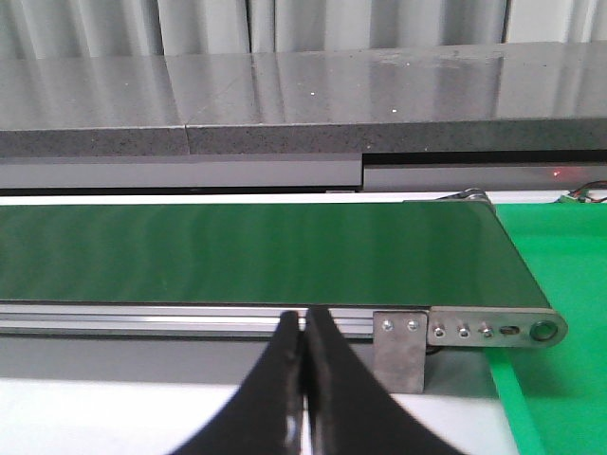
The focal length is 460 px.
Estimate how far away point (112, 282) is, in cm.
34.6
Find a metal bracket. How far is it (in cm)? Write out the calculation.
Location: (399, 331)
Edge pixels: (374, 352), (425, 352)
Apparent size = 425 - 374 = 51 px
Real size ≈ 3.4 cm
Distance from the camera = focal length * real size / apparent size = 460 * 3.4 / 51 = 30.7 cm
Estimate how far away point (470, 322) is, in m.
0.291
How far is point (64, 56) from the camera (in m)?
1.181
